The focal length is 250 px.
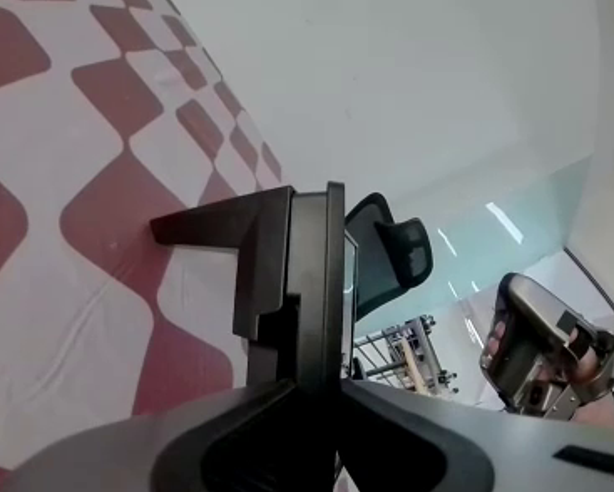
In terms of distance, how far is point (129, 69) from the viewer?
0.169 meters

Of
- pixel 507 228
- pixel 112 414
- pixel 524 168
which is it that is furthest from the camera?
pixel 507 228

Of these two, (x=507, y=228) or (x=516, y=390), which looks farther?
(x=507, y=228)

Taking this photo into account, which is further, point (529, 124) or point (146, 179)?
point (529, 124)

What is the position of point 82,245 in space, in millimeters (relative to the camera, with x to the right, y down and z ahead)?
(-103, -1, 95)

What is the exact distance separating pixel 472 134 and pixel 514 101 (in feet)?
0.893

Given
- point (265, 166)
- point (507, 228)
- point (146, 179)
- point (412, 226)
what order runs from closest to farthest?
point (146, 179) < point (265, 166) < point (412, 226) < point (507, 228)

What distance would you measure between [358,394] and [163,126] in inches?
9.32

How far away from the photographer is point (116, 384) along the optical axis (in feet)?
0.270

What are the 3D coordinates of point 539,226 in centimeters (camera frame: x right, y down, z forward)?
(156.2, -14.6, 135.0)

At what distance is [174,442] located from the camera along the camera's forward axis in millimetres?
48

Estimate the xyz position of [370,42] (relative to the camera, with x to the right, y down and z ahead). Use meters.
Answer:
(0.233, -0.763, 0.795)

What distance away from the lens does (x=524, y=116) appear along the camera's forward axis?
93.9 centimetres

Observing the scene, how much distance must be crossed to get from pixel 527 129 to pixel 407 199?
74.5 centimetres

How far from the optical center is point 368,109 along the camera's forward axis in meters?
0.960

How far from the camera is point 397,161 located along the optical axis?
1108 mm

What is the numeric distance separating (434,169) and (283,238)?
1264 mm

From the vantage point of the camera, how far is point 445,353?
310.5 cm

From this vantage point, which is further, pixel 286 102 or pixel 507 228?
pixel 507 228

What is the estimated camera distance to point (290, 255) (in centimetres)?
10.6

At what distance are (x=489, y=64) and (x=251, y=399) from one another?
1.365 metres

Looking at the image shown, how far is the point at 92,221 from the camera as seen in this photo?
10.4 cm
